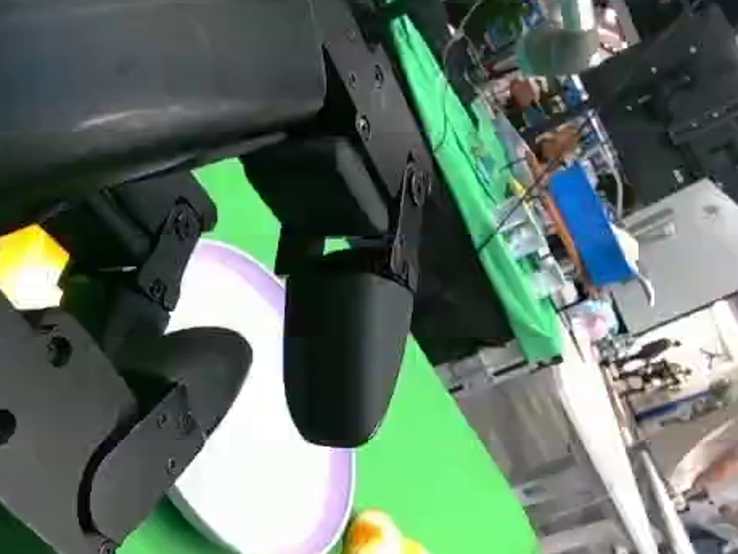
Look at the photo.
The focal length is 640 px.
The z-distance from the camera to the plate at 258,505 is 0.3 m.
The z-distance from the camera to the spot at pixel 425,508 is 0.6 m.
The z-distance from the camera to the spot at pixel 639,164 is 2.3 m.
The z-distance from the camera to the spot at pixel 623,511 is 1.4 m.
The z-distance from the camera to the spot at pixel 682,87 is 2.3 m.
